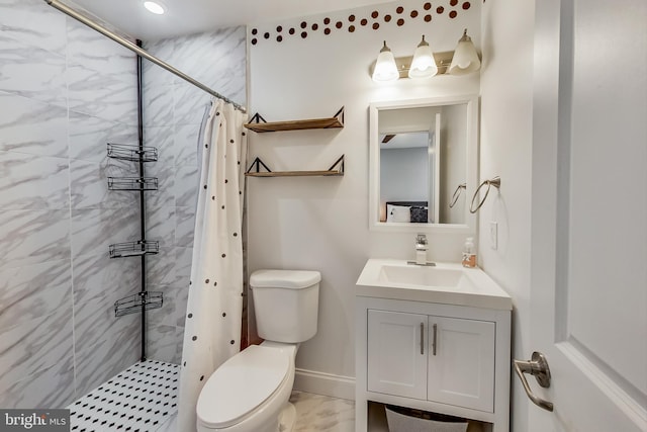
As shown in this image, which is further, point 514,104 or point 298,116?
point 298,116

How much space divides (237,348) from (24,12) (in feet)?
7.11

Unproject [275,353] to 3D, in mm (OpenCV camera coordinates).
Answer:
(-264, 757, 1493)

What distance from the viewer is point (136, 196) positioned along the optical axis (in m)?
2.07

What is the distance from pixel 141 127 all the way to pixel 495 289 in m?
2.54

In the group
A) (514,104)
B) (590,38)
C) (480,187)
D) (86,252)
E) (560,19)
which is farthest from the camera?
(86,252)

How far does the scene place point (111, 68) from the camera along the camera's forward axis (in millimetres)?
1886

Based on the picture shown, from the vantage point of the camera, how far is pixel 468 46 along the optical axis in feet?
4.72

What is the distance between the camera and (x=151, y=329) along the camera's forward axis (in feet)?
6.98

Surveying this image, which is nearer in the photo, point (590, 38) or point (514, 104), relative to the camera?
point (590, 38)

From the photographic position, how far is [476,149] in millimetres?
1565

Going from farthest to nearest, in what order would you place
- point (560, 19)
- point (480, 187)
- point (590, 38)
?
point (480, 187), point (560, 19), point (590, 38)

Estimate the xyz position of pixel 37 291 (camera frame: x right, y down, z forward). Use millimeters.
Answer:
(-1576, 418, 1496)

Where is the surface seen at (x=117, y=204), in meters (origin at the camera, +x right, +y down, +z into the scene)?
(-1.47, -0.08, 1.94)

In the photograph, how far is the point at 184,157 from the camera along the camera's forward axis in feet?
6.69

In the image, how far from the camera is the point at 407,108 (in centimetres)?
166

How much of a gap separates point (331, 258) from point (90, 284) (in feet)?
5.16

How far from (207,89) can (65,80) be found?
0.84 metres

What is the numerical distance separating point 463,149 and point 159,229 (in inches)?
86.7

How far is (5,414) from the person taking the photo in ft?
4.45

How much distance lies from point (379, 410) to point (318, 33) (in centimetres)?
231

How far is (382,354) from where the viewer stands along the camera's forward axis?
126cm

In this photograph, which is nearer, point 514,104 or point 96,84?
point 514,104
